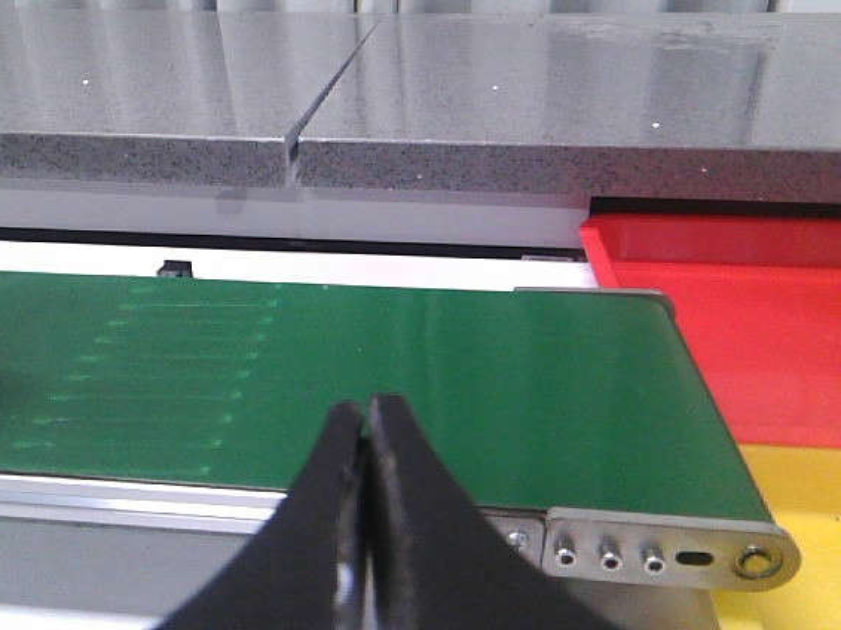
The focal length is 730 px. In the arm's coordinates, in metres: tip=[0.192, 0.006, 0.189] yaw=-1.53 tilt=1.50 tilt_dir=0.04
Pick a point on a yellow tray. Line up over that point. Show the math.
Yellow tray: at (798, 510)
Where the gripper would land: below the image
Offset right in the image ≈ 0.186 m
Offset up in the image ≈ 0.161 m
Image right, in the arm's axes = (cos(yaw), sin(yaw)) = (cos(-1.53), sin(-1.53)) = (0.041, -0.999)
Image up, in the arm's axes = (-sin(yaw), cos(yaw)) = (0.999, 0.041)
Move = offset right · image right + offset up · image up = 0.186 · (0.041, -0.999) + 0.161 · (0.999, 0.041) = (0.168, -0.179) m
Goal = tip + move = (0.192, 0.006) + (0.168, -0.179) = (0.360, -0.173) m
Length of the move = √(0.168² + (-0.179)²) = 0.245 m
Lined up to begin with (within 0.02 m)? 0.245 ≥ 0.02, so no
